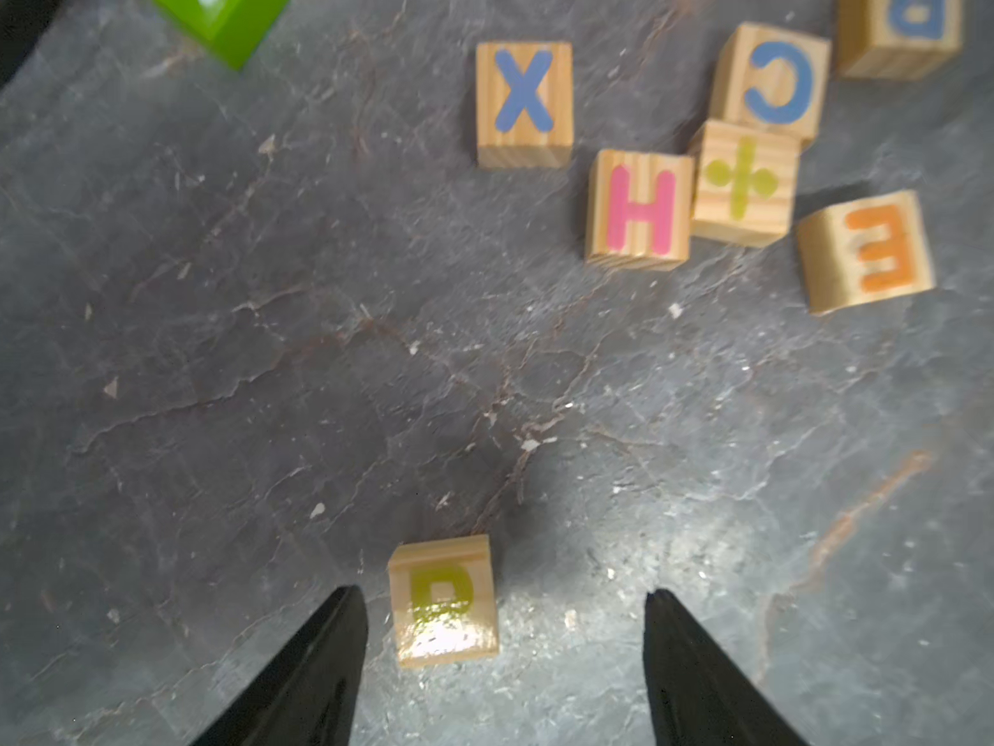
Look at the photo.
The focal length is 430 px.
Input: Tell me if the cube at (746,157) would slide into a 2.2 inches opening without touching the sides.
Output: yes
